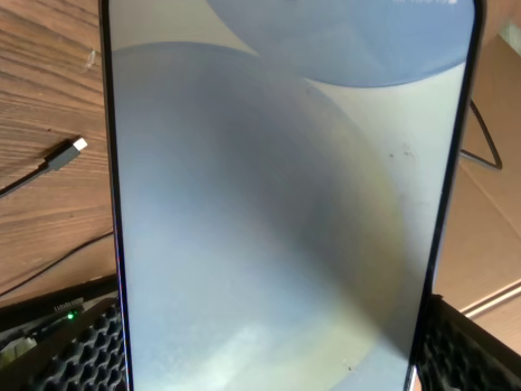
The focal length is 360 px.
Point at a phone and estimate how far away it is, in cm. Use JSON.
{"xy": [287, 90], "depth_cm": 7.3}
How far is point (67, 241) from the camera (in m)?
0.37
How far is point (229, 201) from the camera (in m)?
0.08
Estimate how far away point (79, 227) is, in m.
0.36
